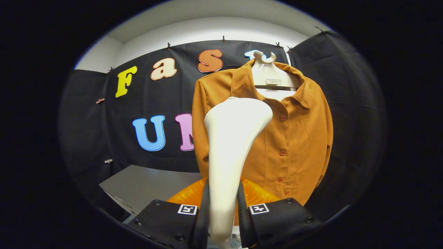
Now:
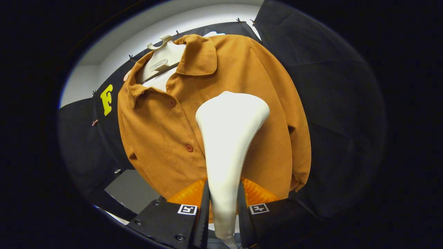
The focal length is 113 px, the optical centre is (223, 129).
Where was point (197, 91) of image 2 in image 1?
[298, 116]
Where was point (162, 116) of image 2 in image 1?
[271, 124]
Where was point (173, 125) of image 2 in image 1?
[278, 134]
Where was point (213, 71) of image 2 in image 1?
[309, 106]
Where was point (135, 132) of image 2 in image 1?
hidden
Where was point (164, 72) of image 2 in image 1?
[274, 89]
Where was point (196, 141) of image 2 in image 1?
[289, 147]
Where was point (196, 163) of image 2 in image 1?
[281, 164]
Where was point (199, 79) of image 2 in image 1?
[301, 108]
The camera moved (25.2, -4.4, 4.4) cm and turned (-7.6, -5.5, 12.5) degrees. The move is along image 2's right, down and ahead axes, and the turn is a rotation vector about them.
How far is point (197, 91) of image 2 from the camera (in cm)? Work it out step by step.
Same point in image 1: (298, 116)
Lens distortion: too large to triangulate
Depth by eye: about 18.1 cm
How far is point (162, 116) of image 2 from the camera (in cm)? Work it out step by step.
Same point in image 1: (271, 124)
Lens distortion: too large to triangulate
Depth by eye: about 19.8 cm
